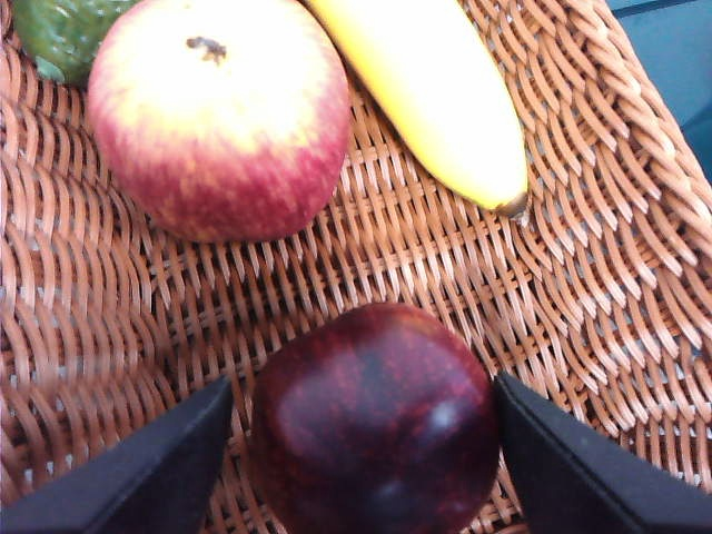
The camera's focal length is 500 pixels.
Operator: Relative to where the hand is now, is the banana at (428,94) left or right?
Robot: right
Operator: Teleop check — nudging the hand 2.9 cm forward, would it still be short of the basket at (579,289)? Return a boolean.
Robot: true
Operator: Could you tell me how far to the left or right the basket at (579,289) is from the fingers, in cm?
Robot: 7.0 cm right
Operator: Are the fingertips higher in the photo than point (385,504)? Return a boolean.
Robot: true
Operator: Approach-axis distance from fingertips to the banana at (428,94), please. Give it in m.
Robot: about 0.064 m
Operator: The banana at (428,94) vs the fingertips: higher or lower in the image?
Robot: higher
